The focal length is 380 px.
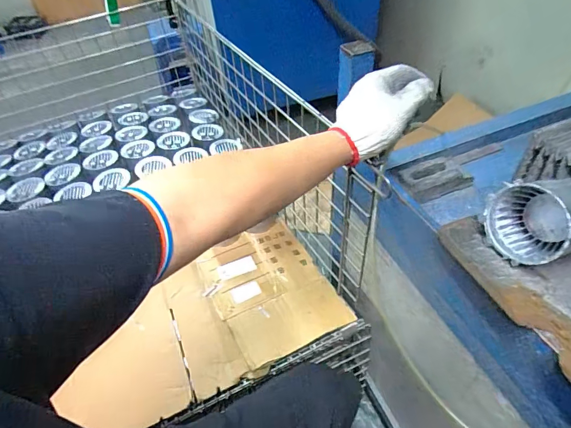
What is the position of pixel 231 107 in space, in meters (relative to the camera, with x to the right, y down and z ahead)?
(-0.150, -0.293, 1.044)

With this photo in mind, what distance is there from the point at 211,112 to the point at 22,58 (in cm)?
53.9

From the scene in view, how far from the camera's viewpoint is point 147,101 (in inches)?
49.48

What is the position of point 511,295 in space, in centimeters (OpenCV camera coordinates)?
(25.1, 9.0, 42.2)

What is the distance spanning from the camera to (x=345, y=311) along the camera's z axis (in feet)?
2.569

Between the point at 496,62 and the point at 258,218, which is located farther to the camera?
the point at 496,62

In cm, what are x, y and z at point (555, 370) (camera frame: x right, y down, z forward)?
(28.0, 16.3, 39.3)

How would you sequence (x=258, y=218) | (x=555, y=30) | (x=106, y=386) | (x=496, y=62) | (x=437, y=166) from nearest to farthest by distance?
(x=258, y=218)
(x=106, y=386)
(x=437, y=166)
(x=555, y=30)
(x=496, y=62)

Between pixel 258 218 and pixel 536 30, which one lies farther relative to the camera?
pixel 536 30

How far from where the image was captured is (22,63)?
3.523 feet

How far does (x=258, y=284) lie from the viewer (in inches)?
32.42

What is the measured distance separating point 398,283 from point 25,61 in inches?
45.80

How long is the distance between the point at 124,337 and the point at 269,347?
28.6 centimetres

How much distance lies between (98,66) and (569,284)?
4.162 feet

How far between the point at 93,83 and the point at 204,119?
38.0 centimetres

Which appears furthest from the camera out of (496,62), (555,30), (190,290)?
(496,62)

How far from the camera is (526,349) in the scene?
1.379 ft

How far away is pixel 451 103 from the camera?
1851 mm

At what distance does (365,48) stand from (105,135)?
78.6 centimetres

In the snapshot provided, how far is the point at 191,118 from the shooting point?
1105mm

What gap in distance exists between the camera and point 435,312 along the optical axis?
59.9cm

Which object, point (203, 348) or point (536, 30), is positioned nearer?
point (203, 348)

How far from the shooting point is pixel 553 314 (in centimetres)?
40.5
